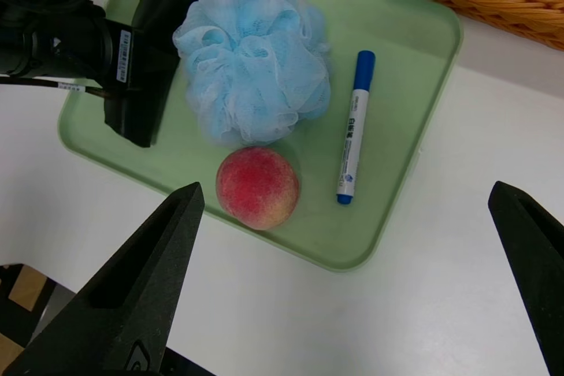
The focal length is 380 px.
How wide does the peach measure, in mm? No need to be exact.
I'd put it at 73 millimeters.
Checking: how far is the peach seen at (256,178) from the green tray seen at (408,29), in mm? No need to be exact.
Straight line: 211 millimeters.
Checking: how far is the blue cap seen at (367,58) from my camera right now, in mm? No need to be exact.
About 351 millimeters from the camera.
